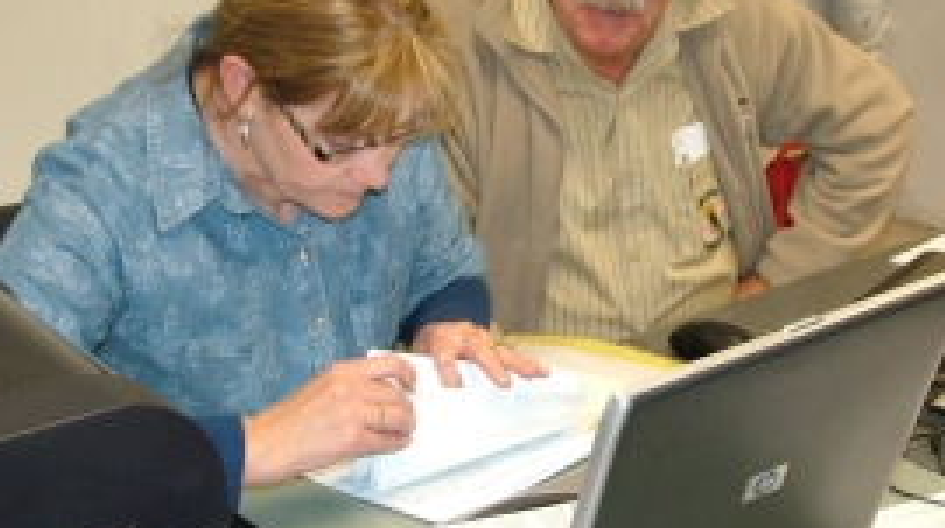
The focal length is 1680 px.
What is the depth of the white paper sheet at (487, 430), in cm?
159.1
